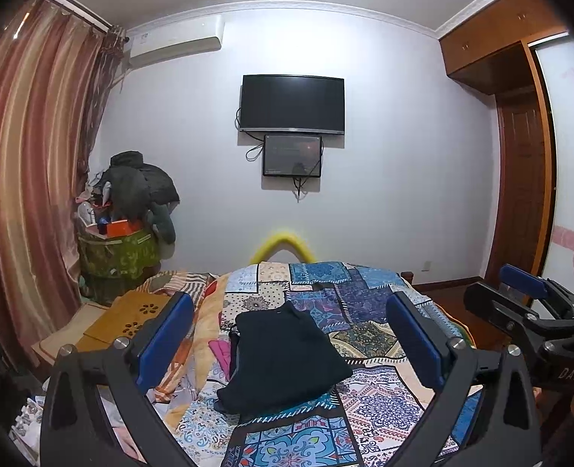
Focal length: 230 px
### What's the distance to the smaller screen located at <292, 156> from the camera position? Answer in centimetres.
approx. 150.2 centimetres

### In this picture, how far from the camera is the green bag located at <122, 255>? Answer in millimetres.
approx. 1244 millimetres

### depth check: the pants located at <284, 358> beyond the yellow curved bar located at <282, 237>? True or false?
false

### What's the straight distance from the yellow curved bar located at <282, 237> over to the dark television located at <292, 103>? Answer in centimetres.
approx. 96.1 centimetres

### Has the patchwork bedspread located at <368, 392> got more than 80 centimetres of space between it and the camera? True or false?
false

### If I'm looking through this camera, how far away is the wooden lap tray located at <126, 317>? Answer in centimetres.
approx. 65.9 centimetres

